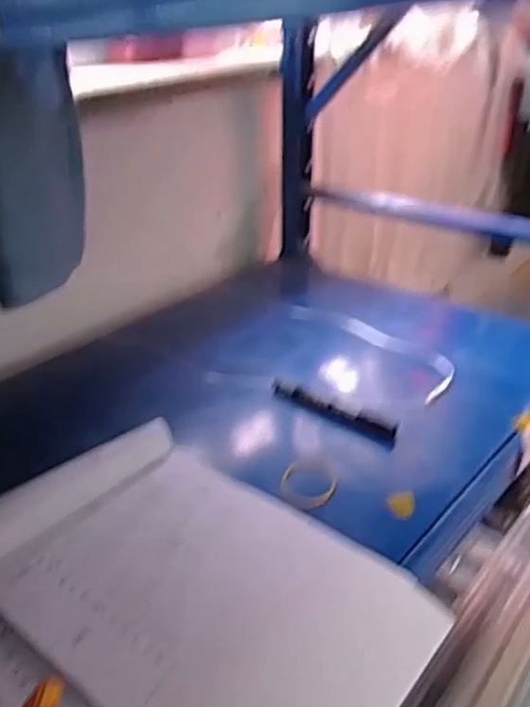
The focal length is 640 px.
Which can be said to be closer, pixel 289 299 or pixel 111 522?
pixel 111 522

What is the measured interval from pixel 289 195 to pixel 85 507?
25.95 inches

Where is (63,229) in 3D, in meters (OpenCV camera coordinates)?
(-0.236, -0.145, 0.730)

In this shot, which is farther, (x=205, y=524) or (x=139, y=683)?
(x=205, y=524)

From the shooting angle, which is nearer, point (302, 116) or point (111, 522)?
point (111, 522)

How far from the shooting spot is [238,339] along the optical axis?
2.799 ft

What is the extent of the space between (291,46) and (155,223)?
316mm

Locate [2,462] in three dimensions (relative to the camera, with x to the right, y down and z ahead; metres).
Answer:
(-0.277, 0.115, 0.647)

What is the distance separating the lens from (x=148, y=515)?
0.525 meters

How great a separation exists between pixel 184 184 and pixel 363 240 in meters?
0.462

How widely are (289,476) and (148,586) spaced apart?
0.553 ft

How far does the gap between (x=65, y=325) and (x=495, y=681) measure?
0.643 m

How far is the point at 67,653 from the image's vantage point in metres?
0.415

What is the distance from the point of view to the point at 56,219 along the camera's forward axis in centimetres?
71.8

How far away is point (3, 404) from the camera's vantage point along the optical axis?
639 mm

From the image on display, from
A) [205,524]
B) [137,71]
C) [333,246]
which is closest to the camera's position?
[205,524]

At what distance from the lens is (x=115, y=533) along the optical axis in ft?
1.659

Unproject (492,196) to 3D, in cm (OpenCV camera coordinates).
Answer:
(55.6, -38.7, 164.4)

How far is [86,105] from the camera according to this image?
27.59 inches

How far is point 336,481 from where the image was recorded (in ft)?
1.887

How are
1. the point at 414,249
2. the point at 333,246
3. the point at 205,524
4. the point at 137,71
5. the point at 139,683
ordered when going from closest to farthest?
1. the point at 139,683
2. the point at 205,524
3. the point at 137,71
4. the point at 333,246
5. the point at 414,249

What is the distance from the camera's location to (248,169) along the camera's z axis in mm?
1003

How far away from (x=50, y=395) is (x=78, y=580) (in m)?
0.262
